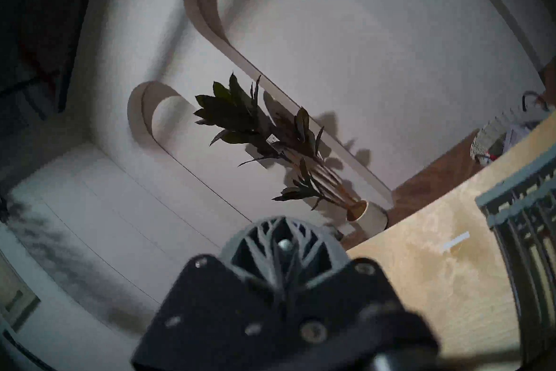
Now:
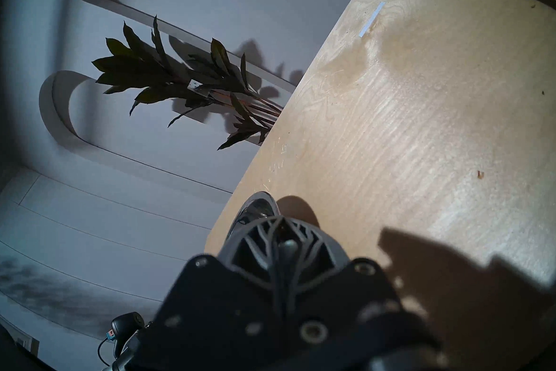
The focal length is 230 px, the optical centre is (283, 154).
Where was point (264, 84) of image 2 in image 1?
[332, 155]
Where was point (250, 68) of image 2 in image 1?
[324, 137]
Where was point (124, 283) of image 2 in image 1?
[143, 281]
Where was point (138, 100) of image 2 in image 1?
[219, 136]
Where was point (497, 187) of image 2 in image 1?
out of view
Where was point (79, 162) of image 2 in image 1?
[147, 160]
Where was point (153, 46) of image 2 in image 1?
[249, 97]
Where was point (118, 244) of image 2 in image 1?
[152, 244]
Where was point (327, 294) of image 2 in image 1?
on the gripper
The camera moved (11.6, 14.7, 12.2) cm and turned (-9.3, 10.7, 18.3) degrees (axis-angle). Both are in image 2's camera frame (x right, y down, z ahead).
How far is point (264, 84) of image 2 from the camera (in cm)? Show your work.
In image 1: (332, 155)
Lens distortion: small
Without the rotation = (332, 155) rotated by (9.3, -10.7, -18.3) degrees = (281, 110)
Parallax in y = 110 − 84 = 26 px
Pixels from centre = 110 − 154 = -44 px
Depth = (focal length × move down − pixels from centre × move ahead) / parallax = (230 × 14.7 − (-44) × 12.2) / 26 = (3381 − (-536.8)) / 26 = 3917.8 / 26 = 150.7 cm
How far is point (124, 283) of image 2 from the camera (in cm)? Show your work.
In image 1: (143, 281)
Lens distortion: too large to triangulate
Estimated depth ≈ 163.9 cm
